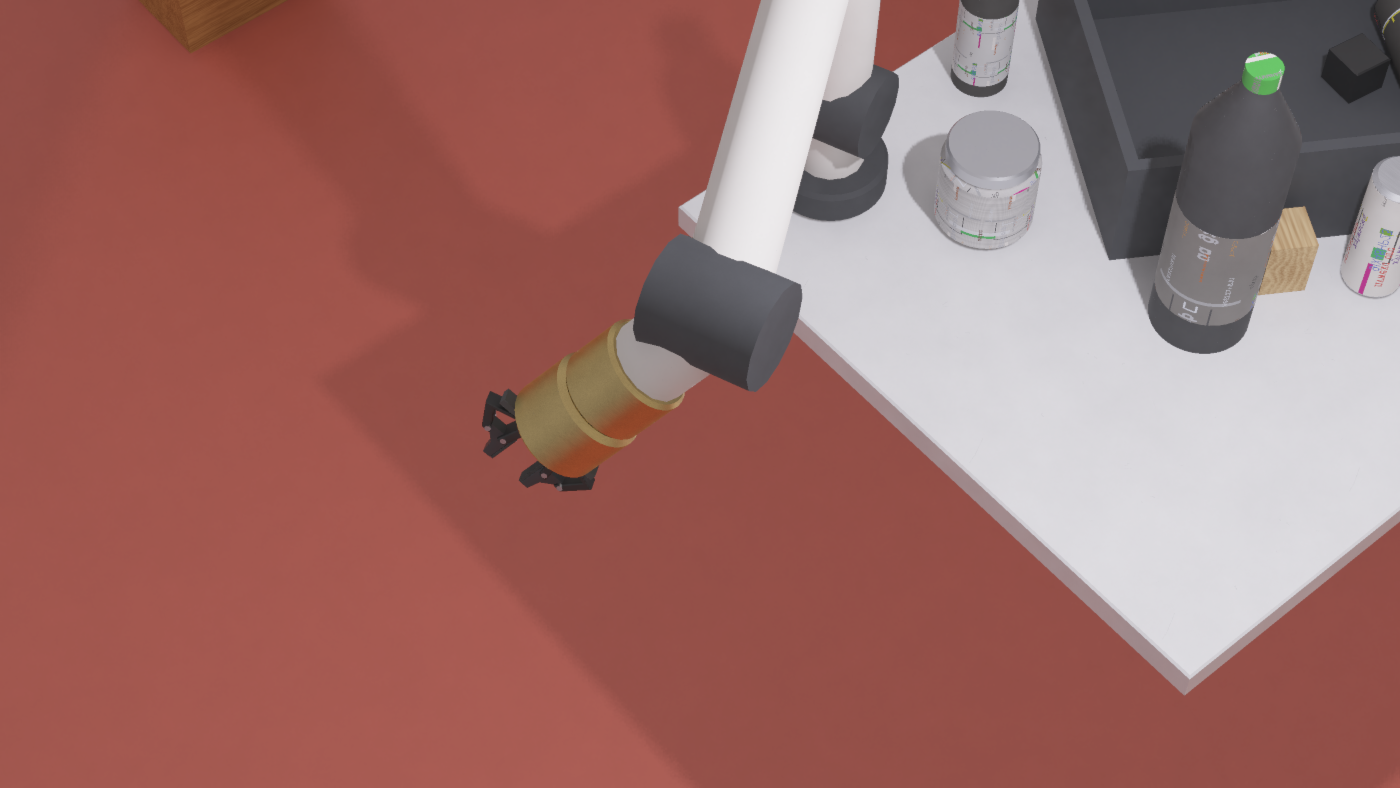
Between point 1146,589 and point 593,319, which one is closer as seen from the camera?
point 1146,589

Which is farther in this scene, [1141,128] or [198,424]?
[198,424]

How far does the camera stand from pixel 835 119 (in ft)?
7.114

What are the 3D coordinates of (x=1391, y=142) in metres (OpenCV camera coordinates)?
(0.592, -0.215, 2.164)

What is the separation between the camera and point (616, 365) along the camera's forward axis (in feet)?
5.651

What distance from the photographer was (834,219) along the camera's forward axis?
2.258 m

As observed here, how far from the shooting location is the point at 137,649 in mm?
2972

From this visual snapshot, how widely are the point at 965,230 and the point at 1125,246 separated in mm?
142

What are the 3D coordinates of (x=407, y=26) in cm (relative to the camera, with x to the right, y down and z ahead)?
(-41.3, -51.9, 357.2)

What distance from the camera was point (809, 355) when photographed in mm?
3233

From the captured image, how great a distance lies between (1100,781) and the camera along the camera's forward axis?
9.442ft

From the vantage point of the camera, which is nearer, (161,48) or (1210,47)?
(1210,47)

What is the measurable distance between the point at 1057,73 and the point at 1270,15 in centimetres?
23.1

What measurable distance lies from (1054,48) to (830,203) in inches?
11.27

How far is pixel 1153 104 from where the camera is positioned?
234.6 cm

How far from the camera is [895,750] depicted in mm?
2900

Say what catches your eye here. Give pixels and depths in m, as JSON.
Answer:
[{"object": "jar", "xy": [988, 179], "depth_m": 2.171}, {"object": "cube", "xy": [1355, 68], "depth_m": 2.320}]

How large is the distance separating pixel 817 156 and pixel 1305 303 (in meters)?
0.446
